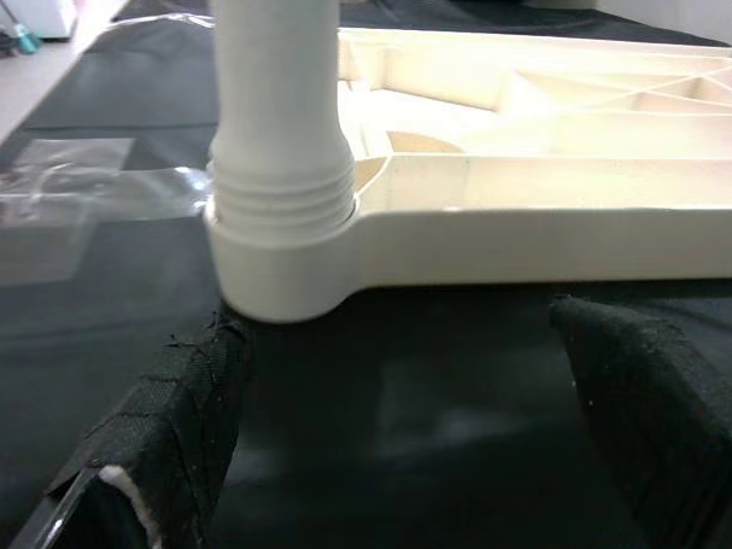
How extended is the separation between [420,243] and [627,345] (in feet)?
0.360

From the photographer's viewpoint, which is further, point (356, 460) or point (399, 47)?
point (399, 47)

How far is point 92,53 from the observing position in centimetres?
45.7

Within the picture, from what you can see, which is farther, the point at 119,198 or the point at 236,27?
the point at 119,198

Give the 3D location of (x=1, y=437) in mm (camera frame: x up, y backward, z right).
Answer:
(-47, -144, -106)

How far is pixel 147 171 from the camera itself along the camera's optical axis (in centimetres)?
27.9

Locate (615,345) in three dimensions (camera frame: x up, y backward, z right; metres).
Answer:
(-0.012, -0.080, 0.042)

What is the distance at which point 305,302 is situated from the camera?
0.178m

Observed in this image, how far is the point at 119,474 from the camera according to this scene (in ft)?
0.191

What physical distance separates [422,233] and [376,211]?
0.020 meters

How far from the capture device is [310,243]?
0.530 feet

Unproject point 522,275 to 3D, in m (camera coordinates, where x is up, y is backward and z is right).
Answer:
(-0.001, -0.199, 0.065)

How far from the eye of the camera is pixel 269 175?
0.147 m

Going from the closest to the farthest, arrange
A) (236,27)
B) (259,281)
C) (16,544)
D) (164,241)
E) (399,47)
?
(16,544)
(236,27)
(259,281)
(164,241)
(399,47)

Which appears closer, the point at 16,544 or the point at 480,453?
the point at 16,544

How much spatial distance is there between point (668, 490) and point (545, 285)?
137 millimetres

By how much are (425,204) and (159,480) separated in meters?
0.140

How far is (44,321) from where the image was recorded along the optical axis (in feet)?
0.601

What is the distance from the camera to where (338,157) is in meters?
0.153

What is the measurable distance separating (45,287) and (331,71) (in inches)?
5.73

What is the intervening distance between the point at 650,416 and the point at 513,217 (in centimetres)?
11.6

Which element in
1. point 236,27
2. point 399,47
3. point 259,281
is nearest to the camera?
point 236,27

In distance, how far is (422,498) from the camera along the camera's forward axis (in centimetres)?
13.9
